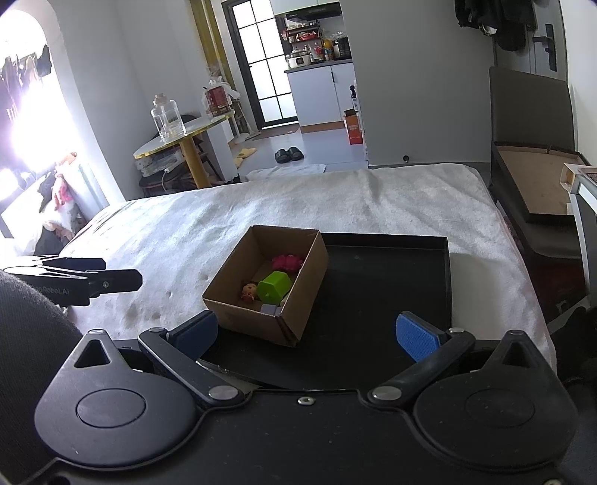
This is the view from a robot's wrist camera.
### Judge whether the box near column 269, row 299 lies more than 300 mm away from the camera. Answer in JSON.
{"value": true}

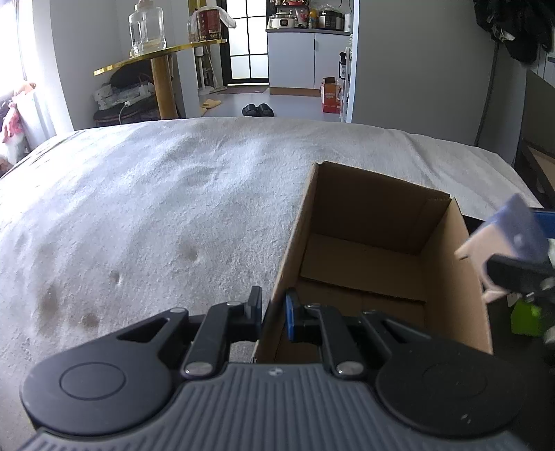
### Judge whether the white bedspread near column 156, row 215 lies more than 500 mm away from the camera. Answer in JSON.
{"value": false}

